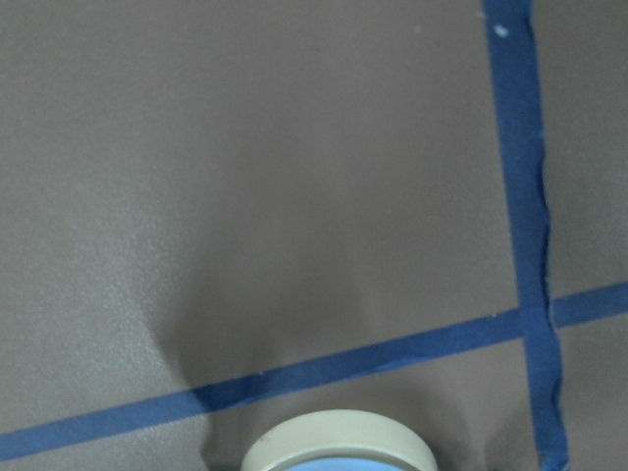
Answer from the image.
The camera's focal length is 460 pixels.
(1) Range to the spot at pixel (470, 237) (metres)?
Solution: about 0.121 m
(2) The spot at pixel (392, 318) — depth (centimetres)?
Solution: about 13.0 cm
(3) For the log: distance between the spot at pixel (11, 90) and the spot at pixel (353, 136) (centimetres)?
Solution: about 7.9 cm
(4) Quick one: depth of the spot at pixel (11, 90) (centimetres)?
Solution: about 10.3 cm
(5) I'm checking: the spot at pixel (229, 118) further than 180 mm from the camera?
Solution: no
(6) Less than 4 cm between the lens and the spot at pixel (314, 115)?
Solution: no
